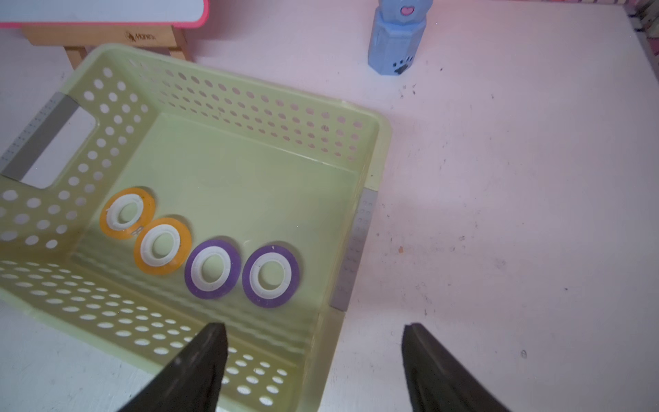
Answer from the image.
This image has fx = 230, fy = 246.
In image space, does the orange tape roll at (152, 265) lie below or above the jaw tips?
Above
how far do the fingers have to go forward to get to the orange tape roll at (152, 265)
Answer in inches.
About 4.6 in
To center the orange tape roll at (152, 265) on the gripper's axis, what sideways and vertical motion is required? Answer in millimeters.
Left: 168 mm, down: 64 mm
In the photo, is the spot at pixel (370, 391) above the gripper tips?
No
